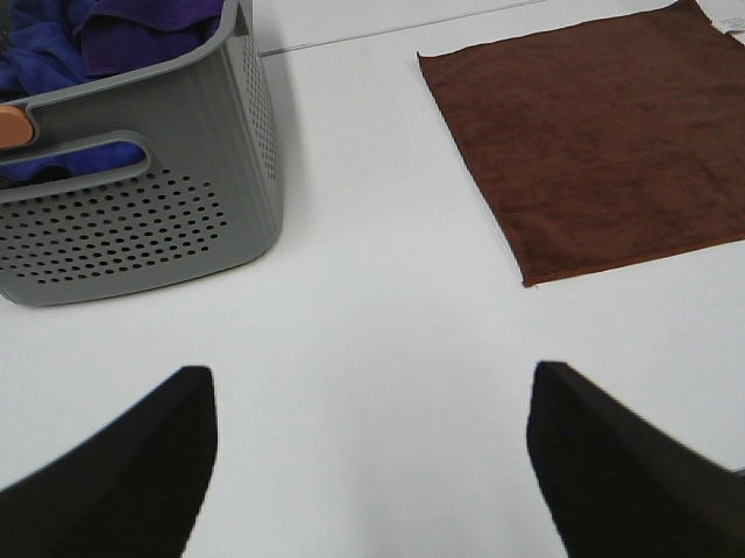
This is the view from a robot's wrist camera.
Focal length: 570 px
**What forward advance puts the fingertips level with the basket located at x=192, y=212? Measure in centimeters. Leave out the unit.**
29.6

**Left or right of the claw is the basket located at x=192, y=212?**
left

